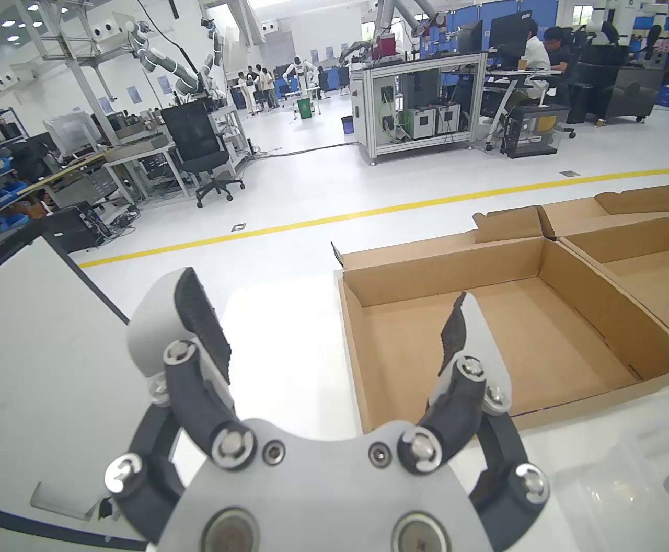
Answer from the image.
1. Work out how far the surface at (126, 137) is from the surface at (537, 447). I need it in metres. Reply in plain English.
Straight-line distance, the surface at (126, 137) to the surface at (537, 447): 4.599 m.
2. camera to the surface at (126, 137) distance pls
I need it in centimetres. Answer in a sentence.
The distance from the camera to the surface at (126, 137) is 315.9 cm.
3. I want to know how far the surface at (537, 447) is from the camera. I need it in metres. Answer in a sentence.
The surface at (537, 447) lies at roughly 0.223 m from the camera.
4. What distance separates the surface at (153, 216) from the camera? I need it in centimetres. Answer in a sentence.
Seen from the camera, the surface at (153, 216) lies at a depth of 292.7 cm.
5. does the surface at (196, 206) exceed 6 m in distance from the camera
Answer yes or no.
No
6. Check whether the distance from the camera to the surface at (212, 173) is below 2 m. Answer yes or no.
No
